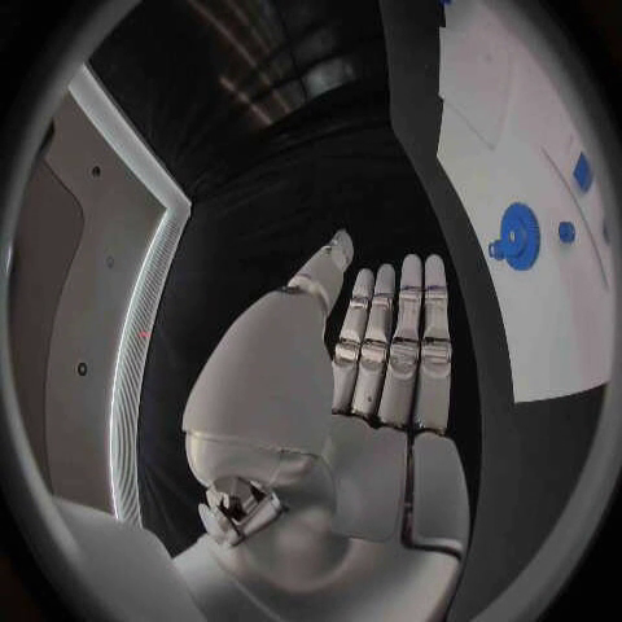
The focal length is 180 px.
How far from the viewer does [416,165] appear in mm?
376

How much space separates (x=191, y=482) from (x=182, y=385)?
0.470 m

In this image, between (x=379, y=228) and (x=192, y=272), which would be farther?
(x=192, y=272)

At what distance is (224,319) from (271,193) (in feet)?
2.221

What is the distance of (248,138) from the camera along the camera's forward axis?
3.448ft

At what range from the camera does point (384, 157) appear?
2.629ft

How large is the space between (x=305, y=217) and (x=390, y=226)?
42.2 cm

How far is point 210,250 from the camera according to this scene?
42.35 inches

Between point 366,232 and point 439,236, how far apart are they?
0.324m

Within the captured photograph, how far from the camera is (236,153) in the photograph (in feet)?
3.735

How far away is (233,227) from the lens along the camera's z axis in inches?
41.06

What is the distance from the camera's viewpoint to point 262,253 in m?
0.883

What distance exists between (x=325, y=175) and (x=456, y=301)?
832 millimetres

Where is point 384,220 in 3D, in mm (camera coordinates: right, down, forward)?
(312, -321, 704)

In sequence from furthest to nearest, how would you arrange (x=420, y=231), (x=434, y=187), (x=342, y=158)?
(x=342, y=158) → (x=420, y=231) → (x=434, y=187)

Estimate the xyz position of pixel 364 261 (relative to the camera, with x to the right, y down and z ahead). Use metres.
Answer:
(0.208, -0.164, 0.687)

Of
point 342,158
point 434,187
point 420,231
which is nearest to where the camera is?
point 434,187

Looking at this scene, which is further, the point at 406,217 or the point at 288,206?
the point at 288,206

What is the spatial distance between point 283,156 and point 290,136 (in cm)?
13.4

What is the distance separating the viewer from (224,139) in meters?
1.039

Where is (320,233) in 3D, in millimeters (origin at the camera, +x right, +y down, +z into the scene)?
(33, -291, 793)

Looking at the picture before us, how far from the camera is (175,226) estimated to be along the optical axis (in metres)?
1.324

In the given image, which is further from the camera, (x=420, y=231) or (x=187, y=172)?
(x=187, y=172)
